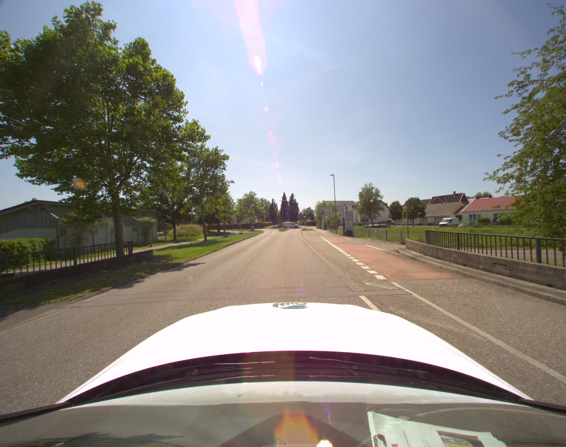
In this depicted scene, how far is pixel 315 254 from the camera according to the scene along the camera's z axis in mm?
10627

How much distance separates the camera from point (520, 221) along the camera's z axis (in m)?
7.18

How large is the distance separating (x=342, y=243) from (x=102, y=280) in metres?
13.8

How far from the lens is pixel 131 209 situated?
35.8 feet

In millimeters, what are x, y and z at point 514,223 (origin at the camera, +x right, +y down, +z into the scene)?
(7731, 56, 7188)

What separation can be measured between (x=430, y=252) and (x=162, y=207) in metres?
33.1

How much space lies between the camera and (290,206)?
72645mm

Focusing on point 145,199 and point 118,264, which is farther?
point 145,199

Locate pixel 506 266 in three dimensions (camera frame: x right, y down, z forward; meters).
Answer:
(5.33, 1.07, 5.15)

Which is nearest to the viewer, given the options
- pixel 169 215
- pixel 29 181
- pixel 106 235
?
pixel 29 181

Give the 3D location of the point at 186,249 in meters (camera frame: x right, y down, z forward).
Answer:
(-7.72, 2.08, 16.29)

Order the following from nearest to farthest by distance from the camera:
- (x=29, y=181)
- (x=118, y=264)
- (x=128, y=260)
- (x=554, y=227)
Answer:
(x=554, y=227) → (x=118, y=264) → (x=128, y=260) → (x=29, y=181)

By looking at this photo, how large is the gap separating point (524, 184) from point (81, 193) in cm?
1970

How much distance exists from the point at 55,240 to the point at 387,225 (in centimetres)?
6805

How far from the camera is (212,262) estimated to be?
30.7 ft

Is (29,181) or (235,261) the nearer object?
(235,261)

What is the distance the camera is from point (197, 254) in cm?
1180

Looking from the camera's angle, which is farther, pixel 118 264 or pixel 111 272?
pixel 118 264

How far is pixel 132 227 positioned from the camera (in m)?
24.9

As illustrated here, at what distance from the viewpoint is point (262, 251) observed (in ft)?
39.2

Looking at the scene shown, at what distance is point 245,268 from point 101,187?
8292 mm

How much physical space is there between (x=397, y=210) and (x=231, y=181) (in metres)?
53.8

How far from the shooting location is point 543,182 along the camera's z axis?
7.47 metres
